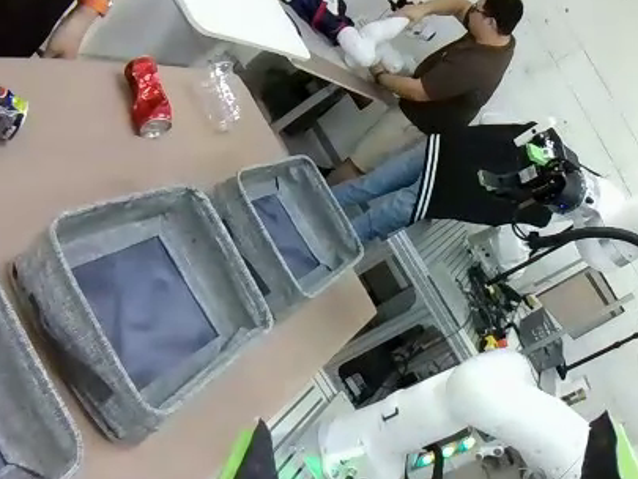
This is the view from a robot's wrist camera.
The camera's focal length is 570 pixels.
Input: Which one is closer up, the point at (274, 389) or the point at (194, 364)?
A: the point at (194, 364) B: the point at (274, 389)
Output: A: the point at (194, 364)
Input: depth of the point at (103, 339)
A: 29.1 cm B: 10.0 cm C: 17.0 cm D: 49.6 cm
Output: D: 49.6 cm
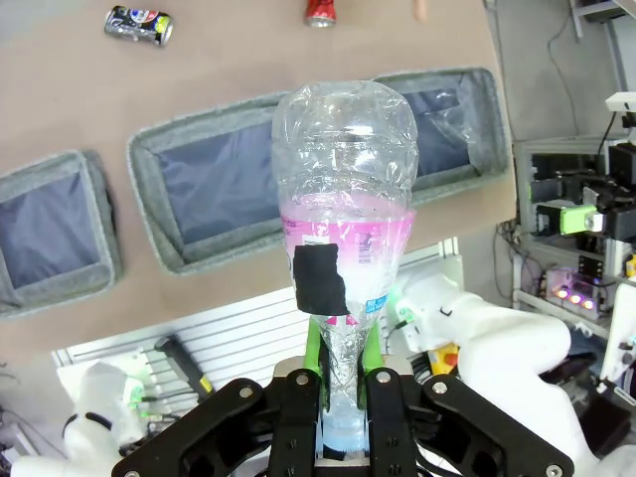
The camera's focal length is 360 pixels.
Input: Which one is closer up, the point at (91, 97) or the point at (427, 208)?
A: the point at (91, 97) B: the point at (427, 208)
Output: A: the point at (91, 97)
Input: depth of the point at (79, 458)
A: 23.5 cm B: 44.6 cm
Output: B: 44.6 cm
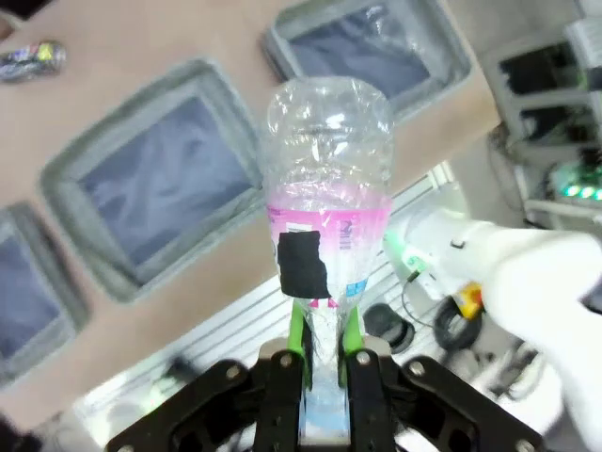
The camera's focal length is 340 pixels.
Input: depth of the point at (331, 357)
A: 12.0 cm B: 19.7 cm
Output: A: 12.0 cm
